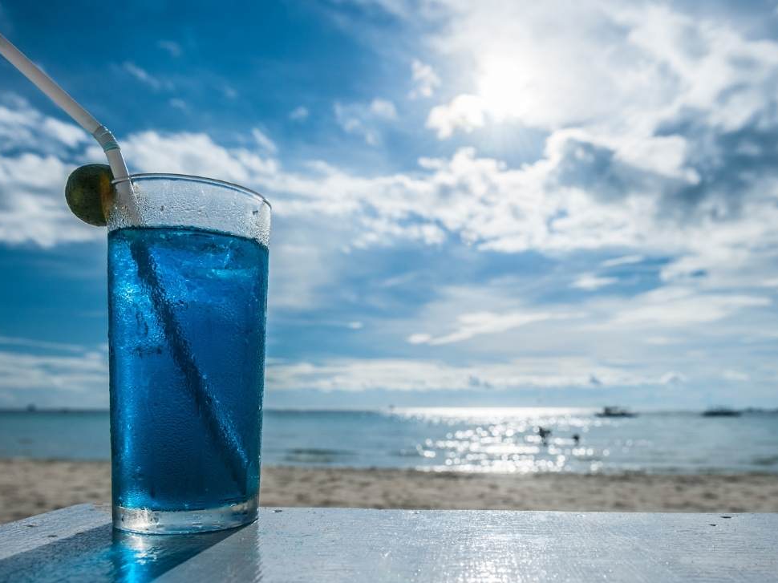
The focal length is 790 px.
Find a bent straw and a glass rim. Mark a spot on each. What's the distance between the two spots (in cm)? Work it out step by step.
Bent straw: at (140, 258), depth ≈ 31.4 cm
Glass rim: at (196, 181), depth ≈ 31.5 cm
Difference across the image ≈ 3.8 cm
Depth difference = 31.5 - 31.4 = 0.1 cm
Distance = √(difference across the image² + depth difference²) = √(3.8² + 0.1²) = 3.8 cm
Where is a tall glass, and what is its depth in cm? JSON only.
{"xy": [186, 353], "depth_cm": 30.7}
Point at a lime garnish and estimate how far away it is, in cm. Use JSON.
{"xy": [90, 193], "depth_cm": 32.9}
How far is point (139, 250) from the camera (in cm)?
31.5
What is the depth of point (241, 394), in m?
0.32
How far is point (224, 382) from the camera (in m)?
0.31
